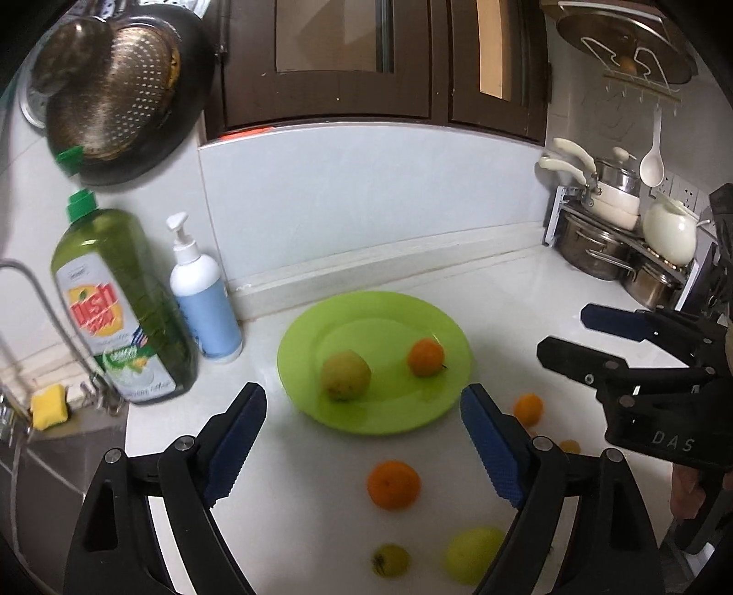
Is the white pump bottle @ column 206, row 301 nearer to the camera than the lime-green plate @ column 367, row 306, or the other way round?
white pump bottle

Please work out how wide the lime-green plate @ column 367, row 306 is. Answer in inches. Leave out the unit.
8.5

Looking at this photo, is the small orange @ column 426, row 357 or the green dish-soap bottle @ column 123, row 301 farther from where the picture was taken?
small orange

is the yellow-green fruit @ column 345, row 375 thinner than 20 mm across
No.

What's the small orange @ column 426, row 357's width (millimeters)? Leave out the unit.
39

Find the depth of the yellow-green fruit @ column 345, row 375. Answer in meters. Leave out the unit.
0.252

